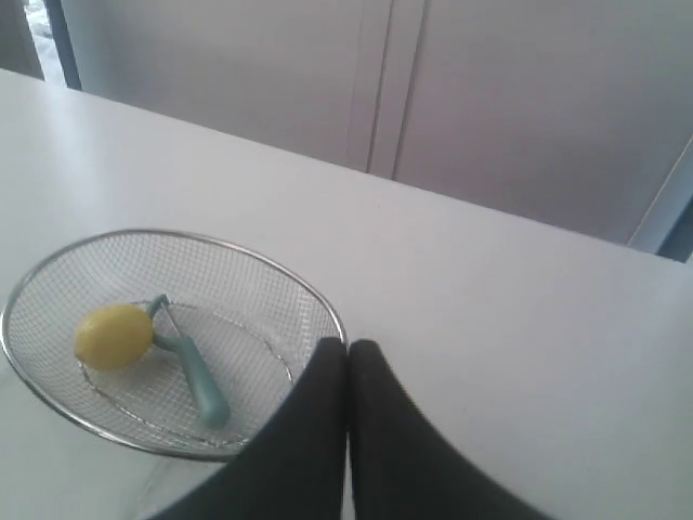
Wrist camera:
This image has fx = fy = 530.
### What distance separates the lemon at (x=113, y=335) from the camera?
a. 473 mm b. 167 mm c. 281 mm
a. 473 mm

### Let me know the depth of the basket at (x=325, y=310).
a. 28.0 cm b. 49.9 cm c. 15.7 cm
b. 49.9 cm

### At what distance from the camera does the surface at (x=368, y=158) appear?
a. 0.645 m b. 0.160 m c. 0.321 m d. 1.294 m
d. 1.294 m

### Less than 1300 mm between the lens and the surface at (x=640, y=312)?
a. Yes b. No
a. Yes

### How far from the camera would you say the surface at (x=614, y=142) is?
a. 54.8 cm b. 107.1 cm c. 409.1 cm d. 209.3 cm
b. 107.1 cm

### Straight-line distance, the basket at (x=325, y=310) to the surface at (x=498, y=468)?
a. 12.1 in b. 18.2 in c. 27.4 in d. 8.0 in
d. 8.0 in

